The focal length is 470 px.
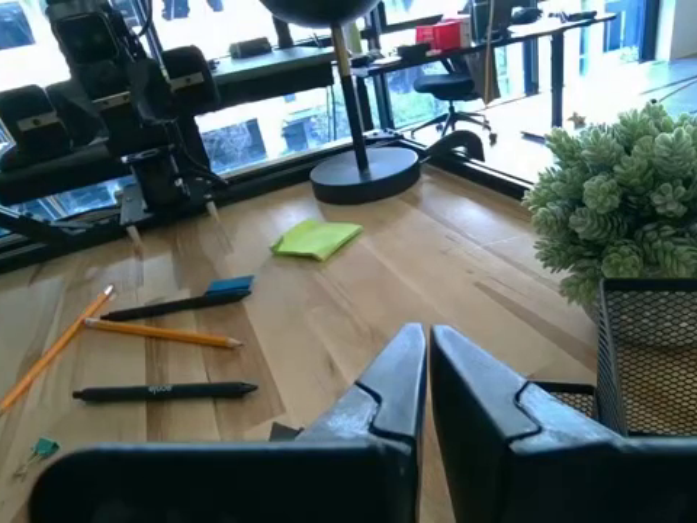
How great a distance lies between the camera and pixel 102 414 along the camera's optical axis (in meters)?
0.347

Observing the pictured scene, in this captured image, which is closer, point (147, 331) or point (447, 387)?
point (447, 387)

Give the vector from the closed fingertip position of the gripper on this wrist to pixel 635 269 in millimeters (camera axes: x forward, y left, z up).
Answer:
(128, -132, 14)

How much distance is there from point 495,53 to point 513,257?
356.3cm

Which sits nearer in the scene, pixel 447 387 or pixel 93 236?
pixel 447 387

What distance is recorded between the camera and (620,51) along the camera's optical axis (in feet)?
14.395

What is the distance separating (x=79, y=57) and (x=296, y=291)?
0.307 meters

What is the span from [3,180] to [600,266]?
3.285ft

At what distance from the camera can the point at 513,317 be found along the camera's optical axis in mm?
348

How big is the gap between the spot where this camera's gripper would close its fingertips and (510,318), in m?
0.261

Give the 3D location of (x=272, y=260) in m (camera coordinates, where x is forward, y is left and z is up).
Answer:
(0.514, 0.080, 0.001)

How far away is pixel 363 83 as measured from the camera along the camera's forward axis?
2.558 meters

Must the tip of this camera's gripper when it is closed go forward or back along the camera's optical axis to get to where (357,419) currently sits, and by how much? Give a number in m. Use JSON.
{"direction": "back", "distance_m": 0.045}

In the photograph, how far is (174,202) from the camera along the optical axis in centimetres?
67.3

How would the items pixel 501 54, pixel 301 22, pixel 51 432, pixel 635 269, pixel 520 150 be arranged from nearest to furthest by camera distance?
1. pixel 635 269
2. pixel 51 432
3. pixel 301 22
4. pixel 520 150
5. pixel 501 54

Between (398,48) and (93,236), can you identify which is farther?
(398,48)

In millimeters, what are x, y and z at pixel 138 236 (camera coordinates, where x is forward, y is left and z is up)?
(641, 274, 33)

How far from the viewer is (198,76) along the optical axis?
0.507 m

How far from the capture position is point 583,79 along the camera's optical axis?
4305 millimetres

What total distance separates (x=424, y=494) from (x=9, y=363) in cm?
39.0

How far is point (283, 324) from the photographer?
40.3 centimetres

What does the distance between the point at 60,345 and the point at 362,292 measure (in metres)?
0.274

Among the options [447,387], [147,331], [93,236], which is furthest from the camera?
[93,236]

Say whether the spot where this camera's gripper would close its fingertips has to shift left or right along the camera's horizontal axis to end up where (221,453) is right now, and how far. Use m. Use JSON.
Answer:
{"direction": "left", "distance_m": 0.029}

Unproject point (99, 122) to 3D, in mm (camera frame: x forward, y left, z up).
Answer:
(481, 244, 137)

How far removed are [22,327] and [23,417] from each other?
0.534 feet

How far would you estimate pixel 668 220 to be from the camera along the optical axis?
9.43 inches
